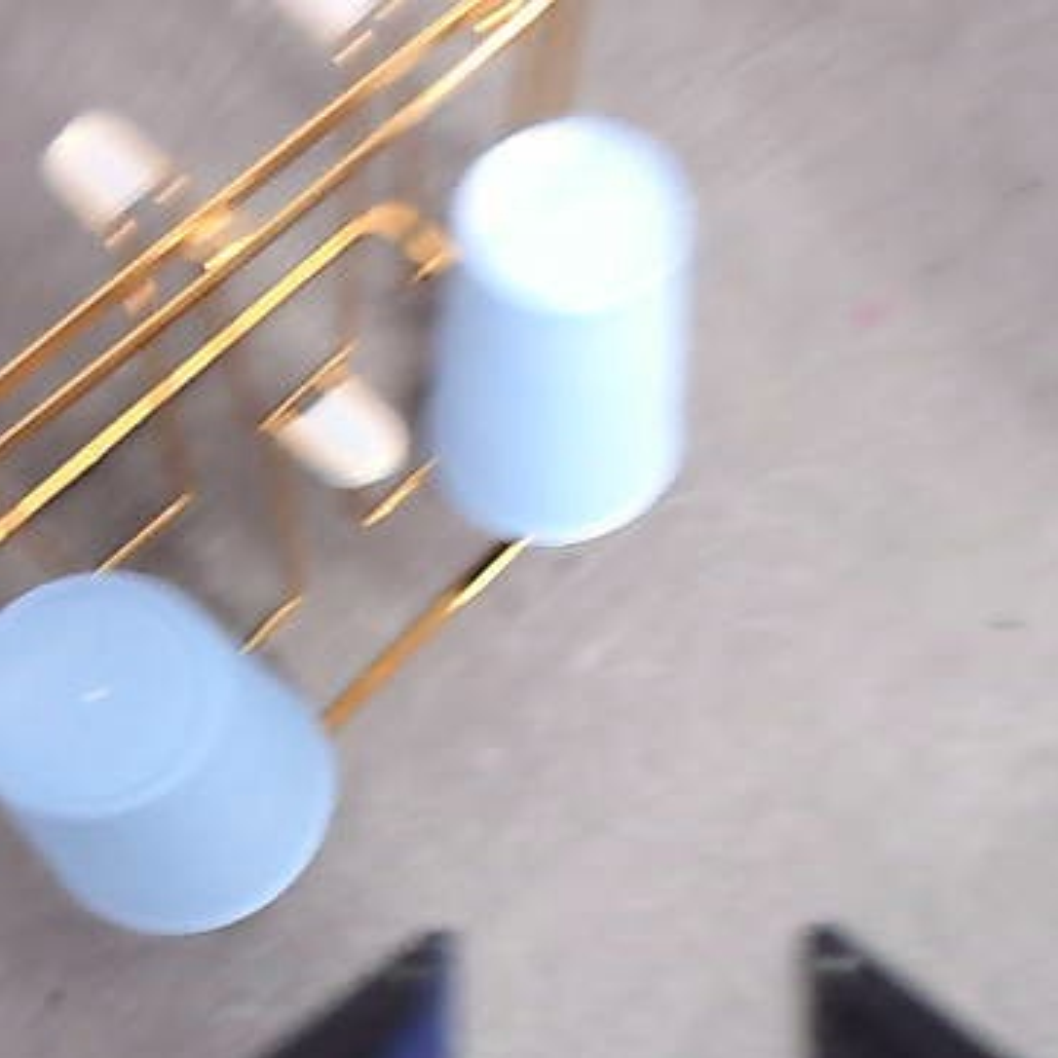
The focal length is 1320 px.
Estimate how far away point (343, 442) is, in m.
0.317
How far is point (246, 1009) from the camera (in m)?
0.426
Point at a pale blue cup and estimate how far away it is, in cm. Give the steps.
Location: (159, 767)
Edges: (39, 851), (238, 653)
Size in pixels = sqrt((238 - 39)^2 + (851 - 653)^2) = 281 px
Physical size ≈ 6.3 cm
Distance = focal length * physical size / size in pixels = 1320 * 6.3 / 281 = 29.6 cm
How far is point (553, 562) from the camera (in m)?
0.478
